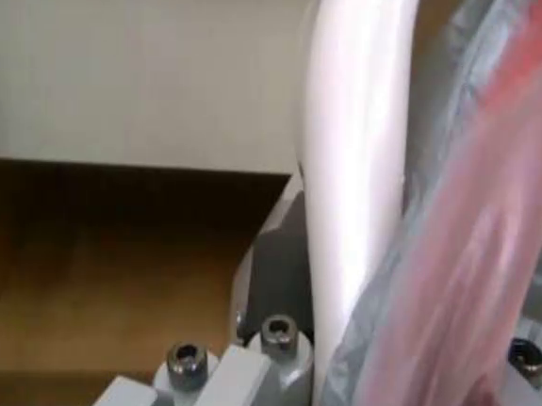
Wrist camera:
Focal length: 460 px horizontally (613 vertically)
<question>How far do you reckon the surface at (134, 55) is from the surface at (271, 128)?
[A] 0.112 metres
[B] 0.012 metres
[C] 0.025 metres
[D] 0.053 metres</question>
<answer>A</answer>
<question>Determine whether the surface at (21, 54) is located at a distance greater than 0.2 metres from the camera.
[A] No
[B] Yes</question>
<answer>B</answer>
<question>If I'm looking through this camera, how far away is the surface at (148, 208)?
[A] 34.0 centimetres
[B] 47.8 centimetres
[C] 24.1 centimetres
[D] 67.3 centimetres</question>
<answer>D</answer>
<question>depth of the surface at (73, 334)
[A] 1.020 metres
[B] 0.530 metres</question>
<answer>B</answer>
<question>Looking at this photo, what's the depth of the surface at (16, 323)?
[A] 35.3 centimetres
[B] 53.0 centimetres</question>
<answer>B</answer>
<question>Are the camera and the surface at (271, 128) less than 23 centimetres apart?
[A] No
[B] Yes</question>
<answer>A</answer>
